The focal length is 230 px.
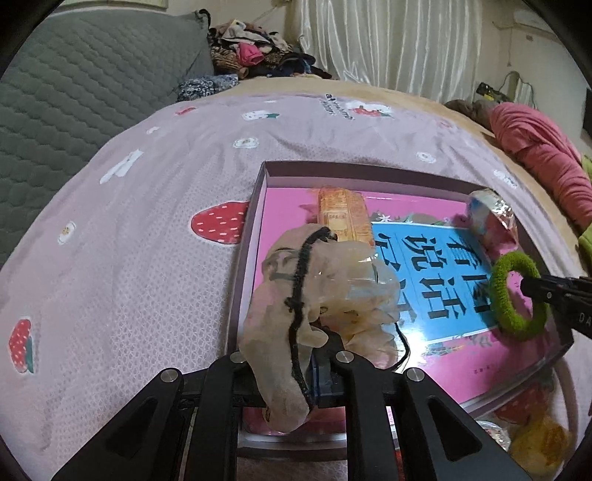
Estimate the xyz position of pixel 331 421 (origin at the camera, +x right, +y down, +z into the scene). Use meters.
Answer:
(0.020, 0.089, 0.097)

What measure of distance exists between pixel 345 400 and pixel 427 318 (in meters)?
0.106

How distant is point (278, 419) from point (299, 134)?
0.341 m

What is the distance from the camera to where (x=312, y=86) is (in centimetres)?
79.5

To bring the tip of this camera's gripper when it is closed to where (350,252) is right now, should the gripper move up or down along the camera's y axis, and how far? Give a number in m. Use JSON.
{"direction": "up", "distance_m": 0.035}

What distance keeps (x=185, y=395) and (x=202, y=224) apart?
0.159 meters

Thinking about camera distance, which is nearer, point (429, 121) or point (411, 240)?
point (411, 240)

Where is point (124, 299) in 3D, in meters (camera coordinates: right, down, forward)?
(-0.128, 0.035, 0.138)

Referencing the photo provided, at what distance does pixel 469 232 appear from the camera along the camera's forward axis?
196 mm

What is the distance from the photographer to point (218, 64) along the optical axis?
1.024m

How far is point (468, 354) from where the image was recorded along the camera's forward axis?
11.5 cm

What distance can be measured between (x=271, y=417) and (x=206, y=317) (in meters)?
0.088

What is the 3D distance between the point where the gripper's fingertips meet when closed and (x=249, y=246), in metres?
0.055

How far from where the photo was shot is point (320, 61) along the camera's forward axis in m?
1.571

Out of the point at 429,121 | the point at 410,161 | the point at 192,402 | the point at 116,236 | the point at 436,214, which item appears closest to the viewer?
the point at 192,402

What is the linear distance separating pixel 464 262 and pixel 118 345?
29.2 centimetres

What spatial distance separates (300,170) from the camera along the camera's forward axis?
0.218 metres

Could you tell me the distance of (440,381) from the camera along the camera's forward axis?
4.20 inches

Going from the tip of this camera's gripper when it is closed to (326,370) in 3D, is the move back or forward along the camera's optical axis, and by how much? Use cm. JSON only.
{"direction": "back", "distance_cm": 5.6}

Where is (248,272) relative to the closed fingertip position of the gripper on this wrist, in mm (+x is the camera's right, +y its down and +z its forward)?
(-28, -22, 15)

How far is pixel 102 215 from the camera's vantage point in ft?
0.653

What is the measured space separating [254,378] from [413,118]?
0.675 meters

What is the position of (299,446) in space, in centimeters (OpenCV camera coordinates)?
(0.3, 10.0, 8.7)

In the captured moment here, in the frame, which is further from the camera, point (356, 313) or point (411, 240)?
point (411, 240)

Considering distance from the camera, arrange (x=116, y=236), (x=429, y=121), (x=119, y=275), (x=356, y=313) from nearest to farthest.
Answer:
1. (x=356, y=313)
2. (x=119, y=275)
3. (x=116, y=236)
4. (x=429, y=121)

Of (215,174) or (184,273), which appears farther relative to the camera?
(215,174)

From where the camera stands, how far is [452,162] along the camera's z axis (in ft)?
0.941
